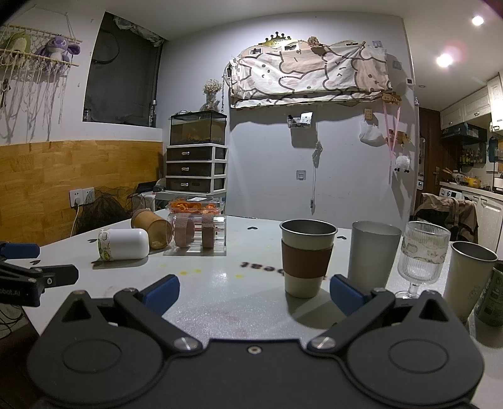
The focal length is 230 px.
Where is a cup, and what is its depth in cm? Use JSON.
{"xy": [306, 240], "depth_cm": 29.6}
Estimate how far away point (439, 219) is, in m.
0.998
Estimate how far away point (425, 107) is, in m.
2.348
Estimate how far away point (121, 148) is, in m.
1.232
